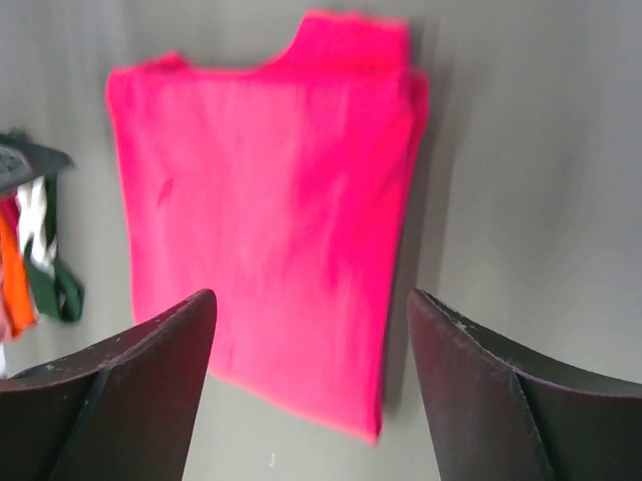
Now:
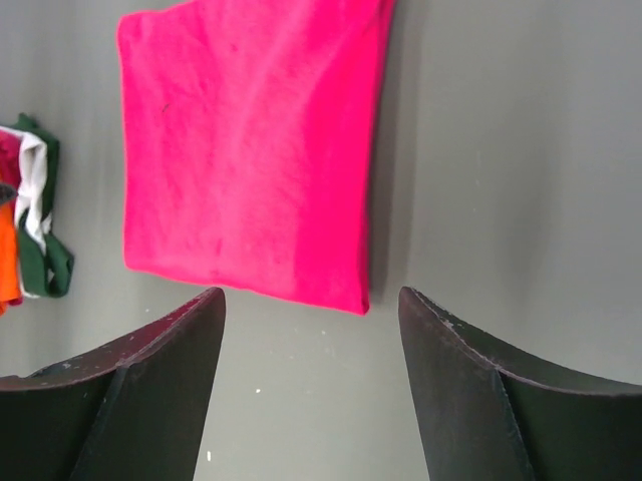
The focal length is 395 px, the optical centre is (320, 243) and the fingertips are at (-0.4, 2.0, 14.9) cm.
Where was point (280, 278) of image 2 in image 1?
[294, 392]
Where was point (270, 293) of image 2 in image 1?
[284, 401]
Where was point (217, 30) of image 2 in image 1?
[220, 116]
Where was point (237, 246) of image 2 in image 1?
[250, 354]
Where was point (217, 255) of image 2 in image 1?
[230, 357]
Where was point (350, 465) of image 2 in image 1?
out of view
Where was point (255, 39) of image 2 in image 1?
[263, 135]
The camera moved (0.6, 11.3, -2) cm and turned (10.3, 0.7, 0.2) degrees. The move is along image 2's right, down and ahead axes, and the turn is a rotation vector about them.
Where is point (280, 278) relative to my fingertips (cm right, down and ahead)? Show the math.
Same point in image 1: (294, 392)
Lens distortion: small
With the camera's turn undone = (294, 392) rotated by (-10.3, -0.7, -0.2) degrees = (287, 480)
Shift in y = 480 - 278 = 202 px
Pixels from centre = 480 - 243 = 237 px
Depth = (focal length * move down - pixels from centre * move ahead) / shift = (395 * 11.3 - 237 * (-2)) / 202 = (4463.5 - (-474)) / 202 = 4937.5 / 202 = 24.4 cm
Right of the camera = (x - centre x) * depth / focal length = (280 - 320) * 24.4 / 395 = -2.5 cm
Down from the camera = (y - centre y) * depth / focal length = (278 - 243) * 24.4 / 395 = 2.2 cm
Offset = (right, down, depth) - fingertips = (-2.5, 2.2, 24.4) - (-0.4, 2.0, 14.9) = (-2.1, 0.2, 9.5) cm
If I closed now, would that point be between the fingertips? no
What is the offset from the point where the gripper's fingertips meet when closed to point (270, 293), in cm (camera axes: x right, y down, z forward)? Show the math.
Same point in image 1: (284, 401)
Lens distortion: small
With the camera's turn undone = (284, 401) rotated by (-10.3, -0.7, -0.2) degrees = (276, 491)
Shift in y = 491 - 293 = 198 px
Pixels from centre = 491 - 243 = 248 px
Depth = (focal length * move down - pixels from centre * move ahead) / shift = (395 * 11.3 - 248 * (-2)) / 198 = (4463.5 - (-496)) / 198 = 4959.5 / 198 = 25.0 cm
Right of the camera = (x - centre x) * depth / focal length = (270 - 320) * 25.0 / 395 = -3.2 cm
Down from the camera = (y - centre y) * depth / focal length = (293 - 243) * 25.0 / 395 = 3.2 cm
Offset = (right, down, depth) - fingertips = (-3.2, 3.2, 25.0) - (-0.4, 2.0, 14.9) = (-2.8, 1.2, 10.1) cm
If I closed now, would that point be between the fingertips? no
